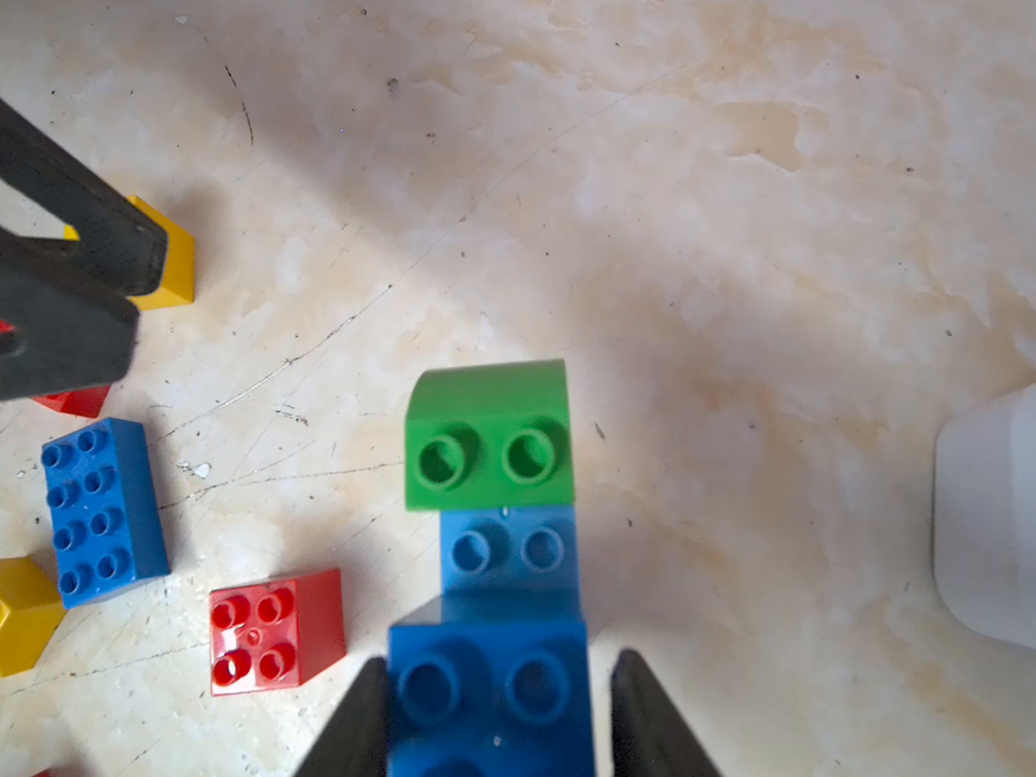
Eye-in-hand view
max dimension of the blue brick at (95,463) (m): 0.064
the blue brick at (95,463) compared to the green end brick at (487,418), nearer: green end brick
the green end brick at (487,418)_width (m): 0.030
